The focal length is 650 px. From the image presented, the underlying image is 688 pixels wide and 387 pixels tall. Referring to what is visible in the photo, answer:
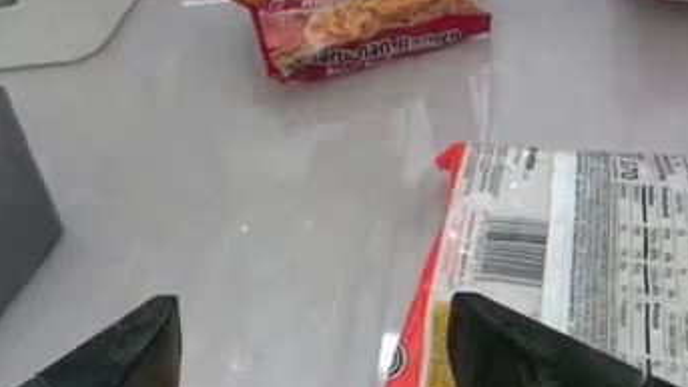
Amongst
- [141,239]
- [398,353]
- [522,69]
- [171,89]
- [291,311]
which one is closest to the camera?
[398,353]

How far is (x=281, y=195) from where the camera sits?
0.326 meters

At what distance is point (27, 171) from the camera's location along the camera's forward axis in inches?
11.54

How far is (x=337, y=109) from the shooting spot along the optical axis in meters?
0.371

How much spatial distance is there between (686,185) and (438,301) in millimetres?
99

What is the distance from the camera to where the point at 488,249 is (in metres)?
0.238

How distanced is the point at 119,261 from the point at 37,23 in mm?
224

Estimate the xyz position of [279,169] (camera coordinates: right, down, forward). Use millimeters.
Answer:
(-35, -12, 341)

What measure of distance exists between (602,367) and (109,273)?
26.5 cm

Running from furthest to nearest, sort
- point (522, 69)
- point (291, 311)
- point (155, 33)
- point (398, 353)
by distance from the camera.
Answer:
point (155, 33), point (522, 69), point (291, 311), point (398, 353)

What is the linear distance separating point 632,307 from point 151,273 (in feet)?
0.653

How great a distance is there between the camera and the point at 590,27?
38.9 centimetres

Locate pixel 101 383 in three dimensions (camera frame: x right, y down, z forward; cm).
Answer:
(-2.8, 2.2, 7.0)

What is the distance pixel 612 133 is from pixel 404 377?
0.173m

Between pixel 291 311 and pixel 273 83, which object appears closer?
pixel 291 311

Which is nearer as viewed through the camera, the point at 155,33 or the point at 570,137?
the point at 570,137

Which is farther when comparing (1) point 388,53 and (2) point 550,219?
(1) point 388,53

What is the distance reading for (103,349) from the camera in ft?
0.261

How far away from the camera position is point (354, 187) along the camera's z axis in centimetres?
32.2

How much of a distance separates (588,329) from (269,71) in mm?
229

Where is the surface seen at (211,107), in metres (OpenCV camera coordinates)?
(-0.082, -0.053, 0.394)

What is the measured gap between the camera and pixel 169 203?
334 mm

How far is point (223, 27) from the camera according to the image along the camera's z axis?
0.470m
